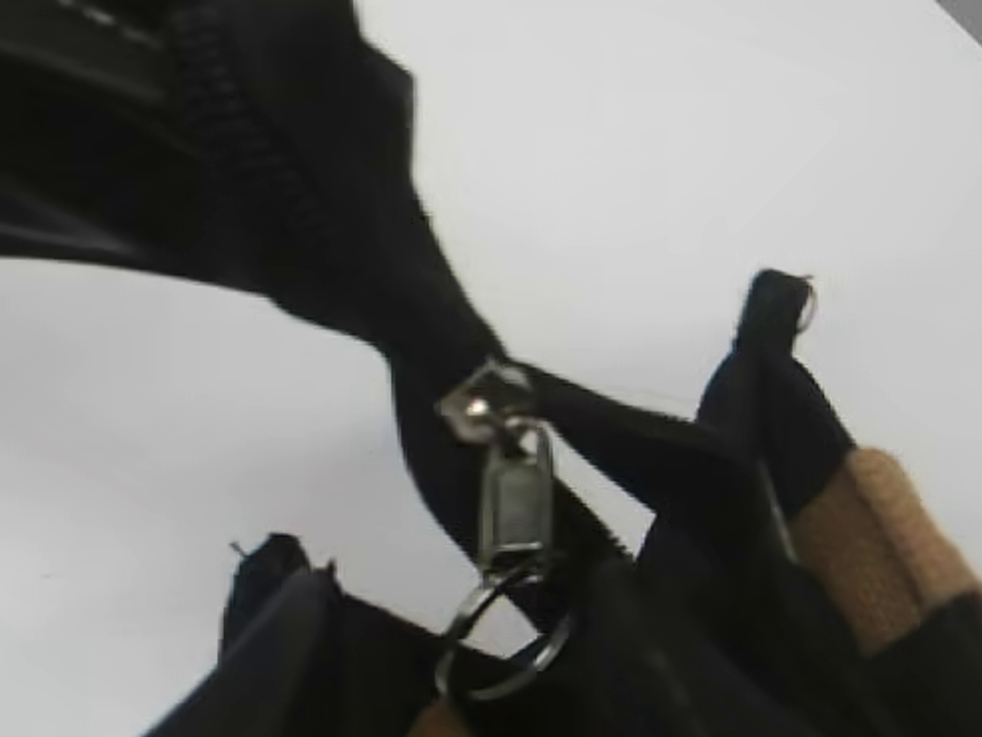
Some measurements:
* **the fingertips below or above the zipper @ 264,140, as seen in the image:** below
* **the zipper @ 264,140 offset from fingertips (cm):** left: 2 / up: 6 / back: 0
